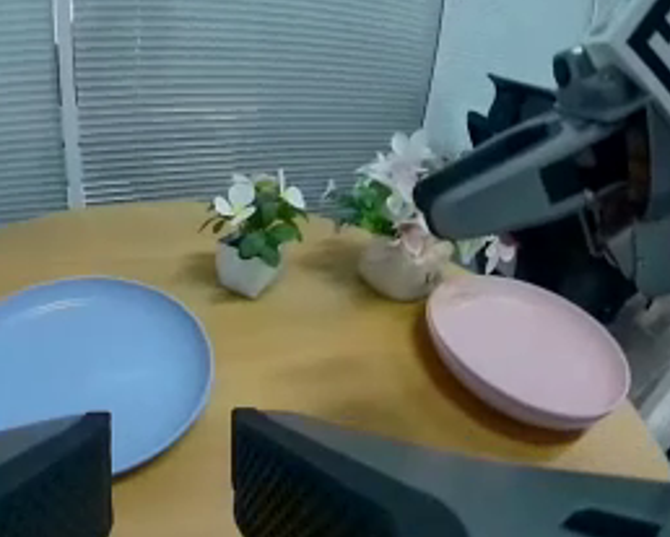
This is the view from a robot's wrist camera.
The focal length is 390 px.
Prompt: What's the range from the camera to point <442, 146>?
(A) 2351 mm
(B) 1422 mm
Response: B

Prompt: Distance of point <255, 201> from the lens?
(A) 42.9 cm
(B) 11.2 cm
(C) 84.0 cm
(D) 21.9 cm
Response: A

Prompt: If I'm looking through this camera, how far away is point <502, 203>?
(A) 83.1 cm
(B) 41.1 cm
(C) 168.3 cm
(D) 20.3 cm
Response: D

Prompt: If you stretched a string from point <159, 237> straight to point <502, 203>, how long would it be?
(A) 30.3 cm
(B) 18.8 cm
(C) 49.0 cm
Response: C

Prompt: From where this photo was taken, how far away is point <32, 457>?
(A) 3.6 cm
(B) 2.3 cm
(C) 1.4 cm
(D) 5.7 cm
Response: D

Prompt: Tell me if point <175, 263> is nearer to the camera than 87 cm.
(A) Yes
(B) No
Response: A

